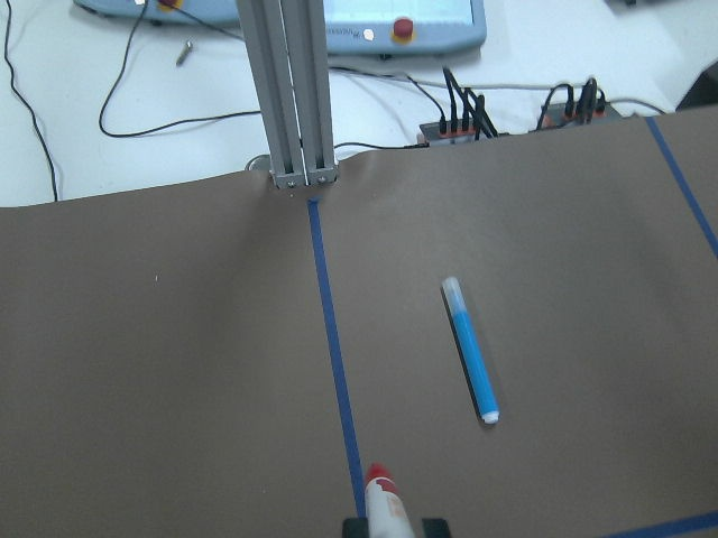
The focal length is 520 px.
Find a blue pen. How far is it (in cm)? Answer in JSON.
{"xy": [482, 389], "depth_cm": 45.4}
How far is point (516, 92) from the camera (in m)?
0.842
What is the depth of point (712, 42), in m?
0.932
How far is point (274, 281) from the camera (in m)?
0.513
